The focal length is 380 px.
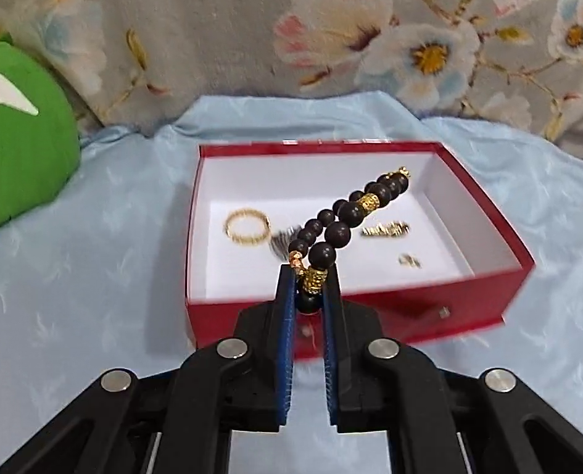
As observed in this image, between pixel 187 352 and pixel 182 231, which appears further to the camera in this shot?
pixel 182 231

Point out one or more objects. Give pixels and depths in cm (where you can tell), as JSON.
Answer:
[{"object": "gold ring", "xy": [247, 225]}, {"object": "open red box", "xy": [485, 232], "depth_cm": 40.3}, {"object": "light blue bedsheet", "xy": [29, 331], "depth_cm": 32.7}, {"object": "dark bead bracelet", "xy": [348, 212]}]

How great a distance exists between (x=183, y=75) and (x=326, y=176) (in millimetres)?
280

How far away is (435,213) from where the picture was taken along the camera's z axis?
0.512 m

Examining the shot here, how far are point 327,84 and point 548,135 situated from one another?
1.567 feet

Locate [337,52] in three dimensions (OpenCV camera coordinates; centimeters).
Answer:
(7.0, -28.5, 53.7)

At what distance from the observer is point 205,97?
1.891 ft

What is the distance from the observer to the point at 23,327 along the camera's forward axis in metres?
0.329

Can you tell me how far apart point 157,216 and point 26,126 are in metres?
0.253

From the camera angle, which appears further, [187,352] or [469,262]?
[469,262]

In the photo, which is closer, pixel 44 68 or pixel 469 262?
pixel 469 262

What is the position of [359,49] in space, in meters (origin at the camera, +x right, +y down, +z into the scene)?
(0.106, -0.290, 0.533)

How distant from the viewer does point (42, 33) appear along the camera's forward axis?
435 millimetres

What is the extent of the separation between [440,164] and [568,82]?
1.295 ft

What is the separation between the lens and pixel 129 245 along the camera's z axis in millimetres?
434

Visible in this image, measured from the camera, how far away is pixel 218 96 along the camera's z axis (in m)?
0.580

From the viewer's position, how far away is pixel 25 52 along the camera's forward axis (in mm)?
467

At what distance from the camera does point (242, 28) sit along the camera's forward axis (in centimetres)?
49.5
